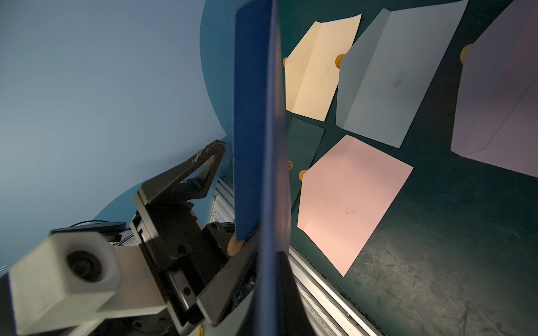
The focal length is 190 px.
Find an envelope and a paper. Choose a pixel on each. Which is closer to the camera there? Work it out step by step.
Envelope: pixel (312, 71), depth ≈ 47.7 cm
Paper: pixel (354, 182), depth ≈ 36.4 cm
Compare the depths: 36.4 < 47.7
Closer to the camera: paper
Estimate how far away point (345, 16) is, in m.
0.432
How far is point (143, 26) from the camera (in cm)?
51.4
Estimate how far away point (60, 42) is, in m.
0.435
